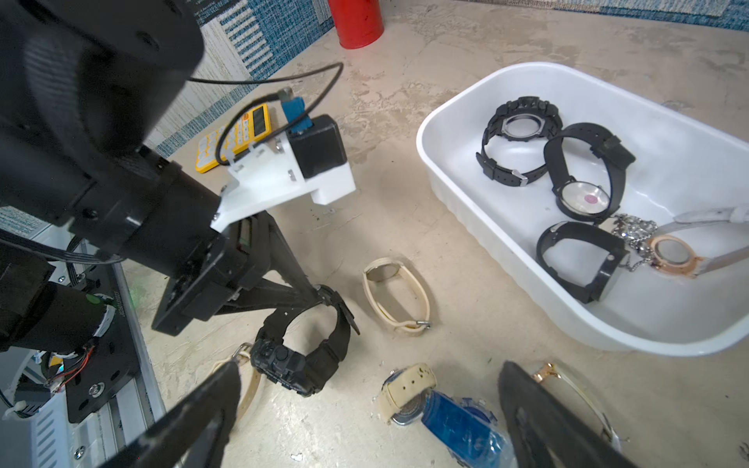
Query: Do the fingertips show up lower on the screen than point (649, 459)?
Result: no
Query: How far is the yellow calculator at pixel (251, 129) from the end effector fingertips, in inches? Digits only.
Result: 18
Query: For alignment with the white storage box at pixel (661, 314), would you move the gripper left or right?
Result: right
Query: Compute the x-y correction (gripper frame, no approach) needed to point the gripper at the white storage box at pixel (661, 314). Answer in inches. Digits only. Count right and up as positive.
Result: [8, -2]
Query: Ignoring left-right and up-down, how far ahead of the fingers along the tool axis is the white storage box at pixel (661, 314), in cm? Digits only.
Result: 9
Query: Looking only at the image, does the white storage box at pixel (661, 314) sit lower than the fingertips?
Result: no
